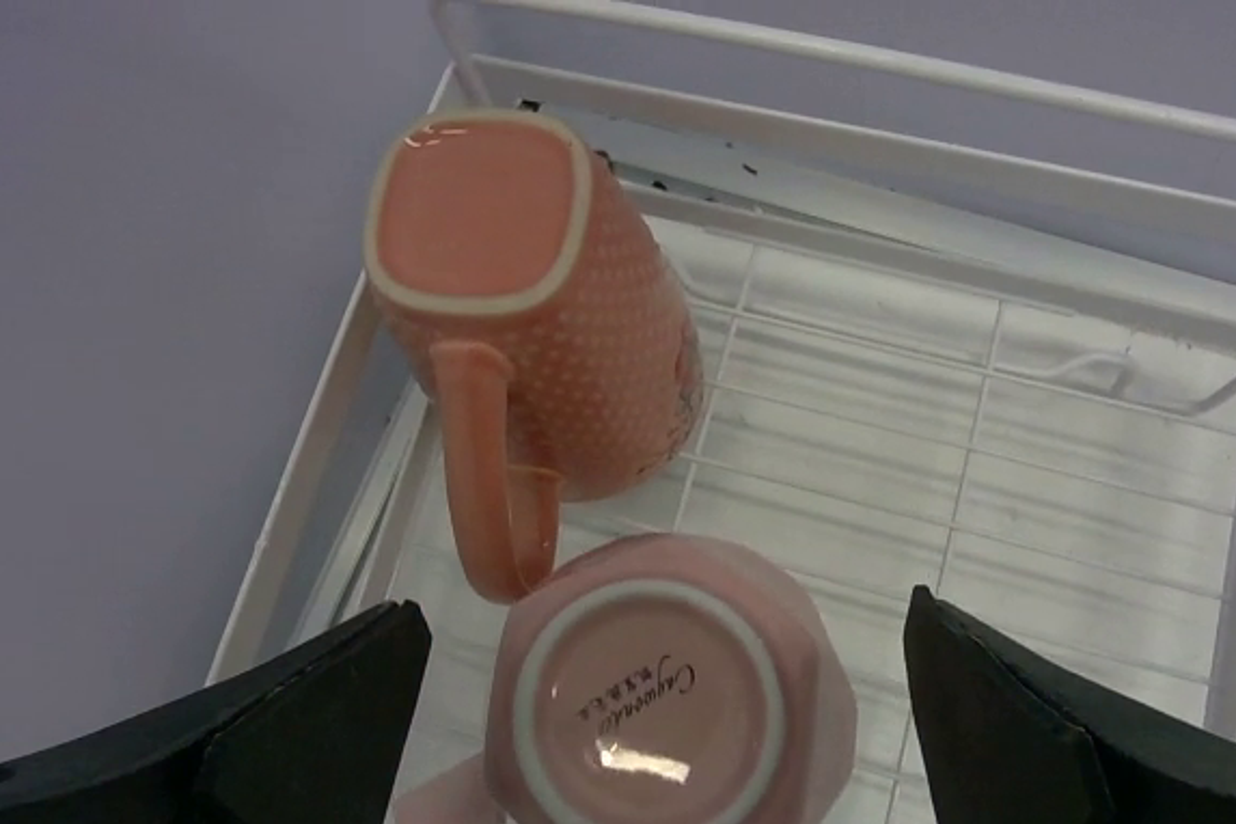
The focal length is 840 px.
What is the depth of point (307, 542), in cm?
31.1
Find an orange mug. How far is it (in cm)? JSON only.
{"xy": [527, 292], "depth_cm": 17.5}
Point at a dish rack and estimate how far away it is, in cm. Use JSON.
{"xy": [1083, 441], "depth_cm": 30.4}
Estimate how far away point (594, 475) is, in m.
0.243
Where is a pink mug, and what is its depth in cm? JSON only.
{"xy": [671, 712], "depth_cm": 14.6}
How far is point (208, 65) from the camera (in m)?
0.232
